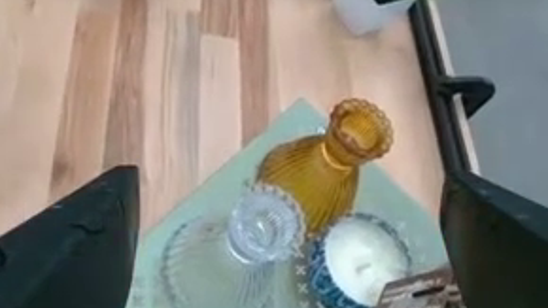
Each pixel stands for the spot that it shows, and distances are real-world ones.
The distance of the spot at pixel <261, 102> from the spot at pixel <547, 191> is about 1566 mm.
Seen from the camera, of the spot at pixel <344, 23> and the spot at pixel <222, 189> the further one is the spot at pixel <344, 23>.
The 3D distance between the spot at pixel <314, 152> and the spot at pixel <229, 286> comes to 95 mm.
